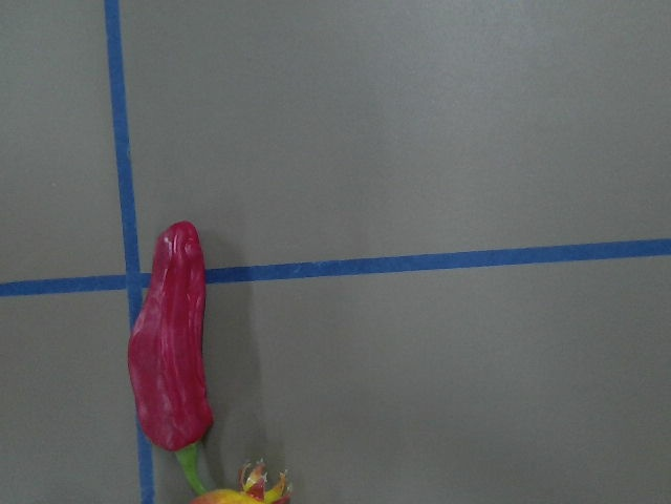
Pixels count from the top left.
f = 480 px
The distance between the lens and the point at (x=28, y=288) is 32.8 centimetres.
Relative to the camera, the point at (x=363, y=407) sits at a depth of 30.7 centimetres.
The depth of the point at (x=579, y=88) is 29.3 centimetres.
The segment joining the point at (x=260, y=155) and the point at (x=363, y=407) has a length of 17.4 centimetres.
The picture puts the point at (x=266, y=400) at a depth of 31.3 centimetres.
